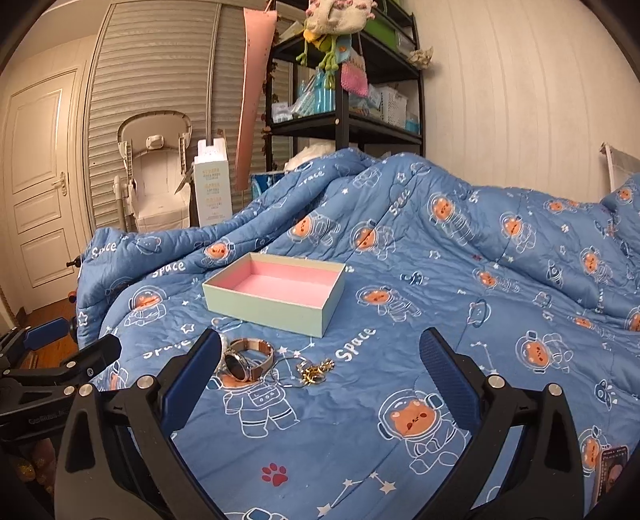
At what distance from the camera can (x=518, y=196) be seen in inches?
19.19

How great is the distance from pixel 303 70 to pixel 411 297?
2.228 metres

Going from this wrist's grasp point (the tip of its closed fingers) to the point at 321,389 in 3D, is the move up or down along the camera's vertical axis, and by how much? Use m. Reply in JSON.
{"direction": "down", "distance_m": 0.105}

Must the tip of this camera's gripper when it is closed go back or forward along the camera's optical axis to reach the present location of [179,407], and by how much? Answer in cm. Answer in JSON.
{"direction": "back", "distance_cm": 6.7}

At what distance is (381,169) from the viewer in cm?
55.5

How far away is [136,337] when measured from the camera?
0.272m

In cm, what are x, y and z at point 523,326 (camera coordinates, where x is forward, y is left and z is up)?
(28.3, -32.7, -10.9)

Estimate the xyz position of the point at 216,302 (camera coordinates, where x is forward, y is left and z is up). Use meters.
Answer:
(0.359, 0.162, -0.070)

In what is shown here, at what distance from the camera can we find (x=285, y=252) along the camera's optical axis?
54.8 cm

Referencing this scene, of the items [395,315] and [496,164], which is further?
[496,164]

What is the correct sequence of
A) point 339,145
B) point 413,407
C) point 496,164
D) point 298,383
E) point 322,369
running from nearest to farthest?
1. point 413,407
2. point 298,383
3. point 322,369
4. point 339,145
5. point 496,164

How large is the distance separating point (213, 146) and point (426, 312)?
2.489 feet

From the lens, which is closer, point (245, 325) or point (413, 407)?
point (413, 407)

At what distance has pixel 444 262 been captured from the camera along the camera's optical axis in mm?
498

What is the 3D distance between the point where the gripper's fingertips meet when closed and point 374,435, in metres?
0.147

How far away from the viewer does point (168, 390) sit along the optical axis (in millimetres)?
60

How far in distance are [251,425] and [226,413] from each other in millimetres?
31

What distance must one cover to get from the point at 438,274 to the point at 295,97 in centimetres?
203.3

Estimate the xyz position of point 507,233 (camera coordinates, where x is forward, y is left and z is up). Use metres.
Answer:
(0.444, -0.432, 0.057)

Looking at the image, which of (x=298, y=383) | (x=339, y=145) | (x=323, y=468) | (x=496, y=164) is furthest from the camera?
(x=496, y=164)

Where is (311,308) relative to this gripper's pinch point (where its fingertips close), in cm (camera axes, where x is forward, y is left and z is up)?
(17.9, 1.1, -2.7)

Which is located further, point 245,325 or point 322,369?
point 245,325

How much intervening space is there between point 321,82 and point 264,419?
1.093 metres

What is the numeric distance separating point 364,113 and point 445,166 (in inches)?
26.78

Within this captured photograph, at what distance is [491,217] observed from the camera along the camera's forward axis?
1.566 feet

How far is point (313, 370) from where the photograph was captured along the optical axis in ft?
0.875

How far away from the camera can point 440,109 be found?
1.148 metres
